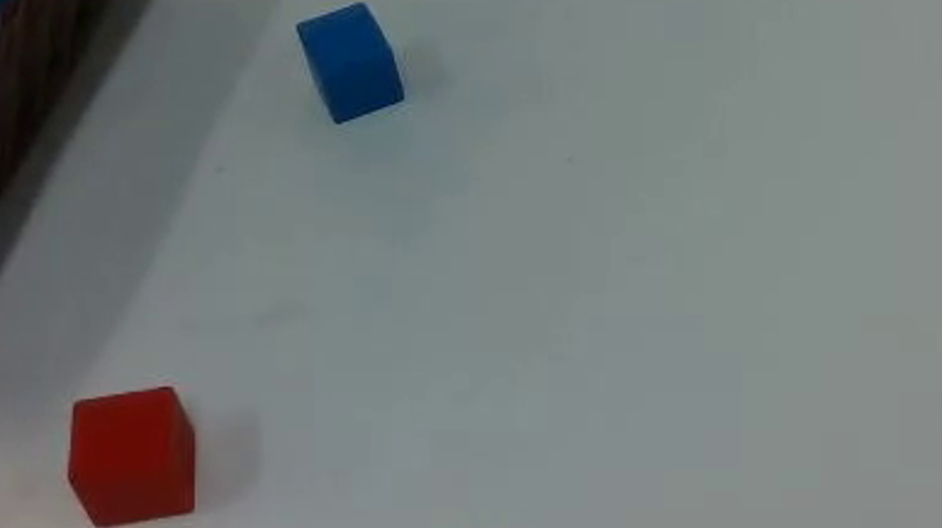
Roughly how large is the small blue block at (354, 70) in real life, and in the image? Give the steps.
Real span ≈ 4.0 cm
Endpoints: (335, 9), (369, 113)
Span in pixels = sqrt((369 - 335)^2 + (113 - 9)^2) = 109 px
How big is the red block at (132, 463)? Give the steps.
Real span ≈ 4.0 cm
Endpoints: (132, 392), (132, 524)
Span in pixels = 524 - 392 = 132 px
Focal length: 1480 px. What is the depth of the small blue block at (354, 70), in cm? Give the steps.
Depth = focal length * real span / span in pixels = 1480 * 4.0 / 109 = 54.3 cm
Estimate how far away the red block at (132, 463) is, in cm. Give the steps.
Depth = focal length * real span / span in pixels = 1480 * 4.0 / 132 = 44.8 cm
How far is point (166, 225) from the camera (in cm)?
52.4
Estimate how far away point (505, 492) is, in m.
0.443
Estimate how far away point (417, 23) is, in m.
0.586
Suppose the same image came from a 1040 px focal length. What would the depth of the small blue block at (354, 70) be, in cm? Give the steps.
Depth = focal length * real span / span in pixels = 1040 * 4.0 / 109 = 38.2 cm
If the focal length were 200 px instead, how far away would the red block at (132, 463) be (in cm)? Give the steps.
Depth = focal length * real span / span in pixels = 200 * 4.0 / 132 = 6.1 cm
